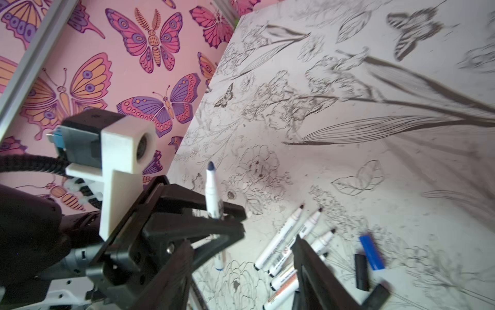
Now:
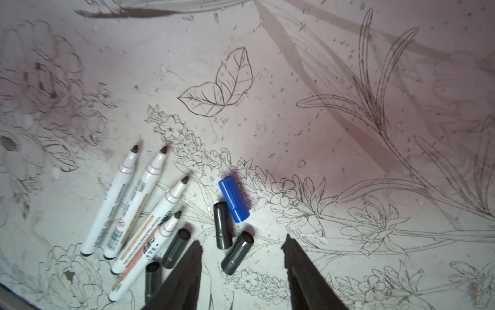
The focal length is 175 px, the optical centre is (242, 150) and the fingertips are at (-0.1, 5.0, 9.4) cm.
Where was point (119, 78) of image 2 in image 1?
[297, 170]
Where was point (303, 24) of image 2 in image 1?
[419, 150]
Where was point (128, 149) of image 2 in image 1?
[296, 207]
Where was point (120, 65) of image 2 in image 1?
[299, 164]
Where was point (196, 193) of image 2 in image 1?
[338, 244]
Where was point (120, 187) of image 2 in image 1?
[289, 228]
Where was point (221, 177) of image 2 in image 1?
[359, 236]
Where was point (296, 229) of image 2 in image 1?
[436, 297]
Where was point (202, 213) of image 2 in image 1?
[343, 260]
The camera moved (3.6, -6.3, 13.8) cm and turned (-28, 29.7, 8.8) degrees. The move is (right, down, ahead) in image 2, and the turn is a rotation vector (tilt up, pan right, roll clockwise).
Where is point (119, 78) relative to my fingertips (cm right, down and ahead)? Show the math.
In image 1: (297, 170)
Lens distortion: small
Corrected for the turn = (297, 170) rotated by (28, -29.7, -8.8) degrees = (198, 78)
Parallax in x = 198 - 119 = 79 px
Pixels from centre = 198 - 242 = -44 px
Depth = (focal length × move right - pixels from centre × move ahead) / parallax = (175 × 3.6 - (-44) × 13.8) / 79 = (630 - (-607.2)) / 79 = 1237.2 / 79 = 15.7 cm
Right of the camera ≈ -11.1 cm
Down from the camera ≈ -6.1 cm
From the fingertips = (right, down, depth) - fingertips = (-11.1, -6.1, 15.7) - (-0.1, 5.0, 9.4) = (-11.0, -11.1, 6.3) cm
If I closed now, would that point be between the fingertips? no
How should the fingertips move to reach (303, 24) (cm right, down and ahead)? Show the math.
In image 1: (419, 150)
Lens distortion: small, but non-square pixels can throw off triangulation
Estimated depth ≈ 12.3 cm
Right of the camera ≈ 4.3 cm
Down from the camera ≈ -8.3 cm
From the fingertips = (right, down, depth) - fingertips = (4.3, -8.3, 12.3) - (-0.1, 5.0, 9.4) = (4.4, -13.3, 2.9) cm
If I closed now, would that point be between the fingertips? no
